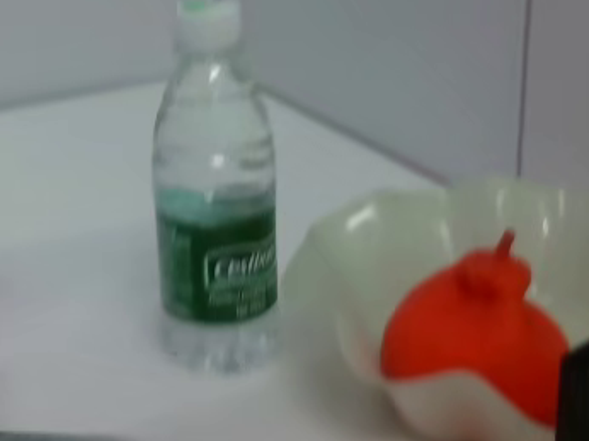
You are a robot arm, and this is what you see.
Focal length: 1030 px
Question: To describe the white cap near 208,22 compared to the bottle near 213,133 in real life, which word is accurate, smaller or bigger?
Answer: Smaller

Question: When carrying the white cap near 208,22 past obstacles, does the arm need less clearance than with the green label near 217,259?
Answer: Yes

